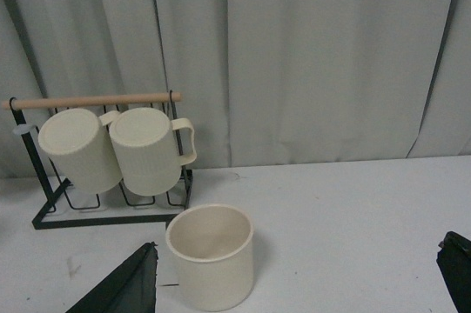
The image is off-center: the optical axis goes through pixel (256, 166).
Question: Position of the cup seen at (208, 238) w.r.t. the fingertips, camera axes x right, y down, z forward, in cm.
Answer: (-6.9, 7.0, 34.4)

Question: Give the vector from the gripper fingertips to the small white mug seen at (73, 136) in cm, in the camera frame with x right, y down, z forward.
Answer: (-23.4, -6.0, 32.5)

